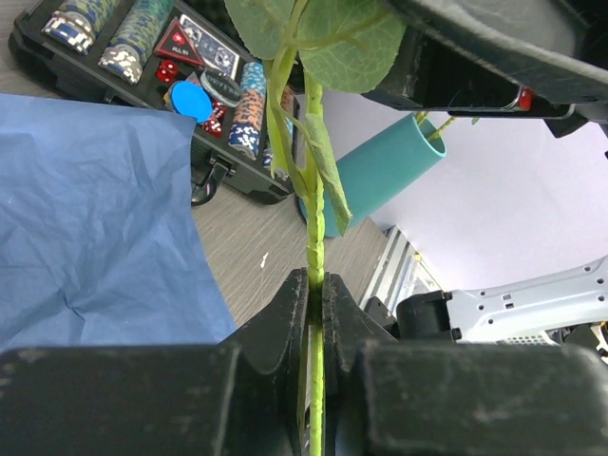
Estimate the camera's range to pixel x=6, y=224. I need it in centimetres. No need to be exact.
That's 31 centimeters.
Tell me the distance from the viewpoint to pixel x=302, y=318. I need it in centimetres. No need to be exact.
I'd estimate 11 centimeters.
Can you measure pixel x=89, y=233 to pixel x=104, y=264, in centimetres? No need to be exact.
roughly 3 centimeters
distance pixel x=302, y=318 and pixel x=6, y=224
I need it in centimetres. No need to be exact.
Close to 30 centimeters.
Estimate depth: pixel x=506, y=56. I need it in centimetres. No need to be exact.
The depth is 9 centimeters.
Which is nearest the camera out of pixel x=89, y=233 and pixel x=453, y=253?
Pixel x=89, y=233, it seems.
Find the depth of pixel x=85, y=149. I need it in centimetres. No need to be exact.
I'd say 37 centimeters.
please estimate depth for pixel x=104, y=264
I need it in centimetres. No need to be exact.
37 centimeters.
